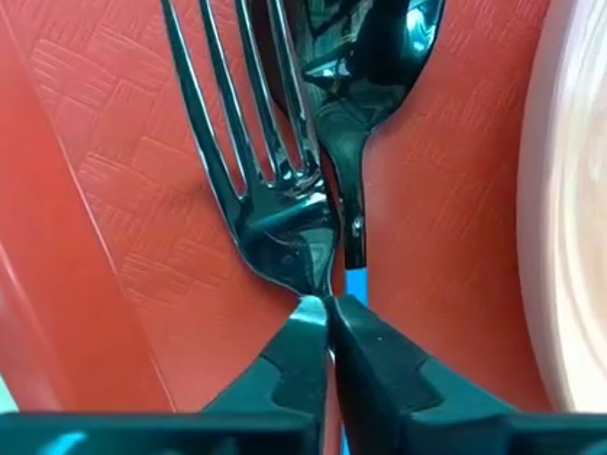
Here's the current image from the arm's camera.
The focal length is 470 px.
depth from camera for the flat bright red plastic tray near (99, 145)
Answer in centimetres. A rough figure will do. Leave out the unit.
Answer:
10
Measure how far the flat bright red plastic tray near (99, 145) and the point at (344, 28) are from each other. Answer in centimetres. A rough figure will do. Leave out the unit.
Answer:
6
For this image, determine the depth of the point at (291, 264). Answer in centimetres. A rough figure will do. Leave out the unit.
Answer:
11
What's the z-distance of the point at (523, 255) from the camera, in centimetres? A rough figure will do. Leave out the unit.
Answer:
12
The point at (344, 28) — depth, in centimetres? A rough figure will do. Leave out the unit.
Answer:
10
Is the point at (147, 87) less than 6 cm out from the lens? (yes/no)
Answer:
no
